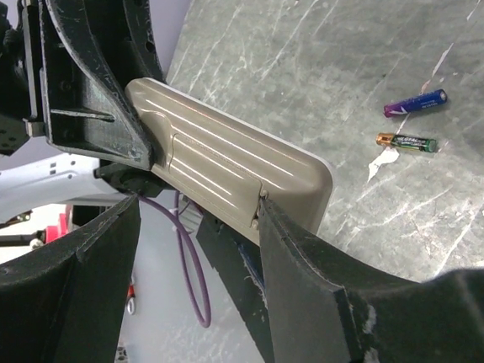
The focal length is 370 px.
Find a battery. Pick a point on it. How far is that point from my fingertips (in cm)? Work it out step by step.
Where the fingertips would meet: at (196, 205), depth ≈ 14.9 cm
Battery: at (433, 98), depth ≈ 25.2 cm
Forward = object depth - fingertip depth = 25.2 - 14.9 = 10.3 cm
Right of the fingertips ≈ 16.0 cm
Down from the fingertips ≈ -6.1 cm
Straight-line distance = √(forward² + right² + down²) = √(10.3² + 16.0² + (-6.1)²) = 20.0 cm
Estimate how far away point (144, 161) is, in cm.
19.0
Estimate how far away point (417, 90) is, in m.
0.27
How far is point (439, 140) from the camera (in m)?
0.25
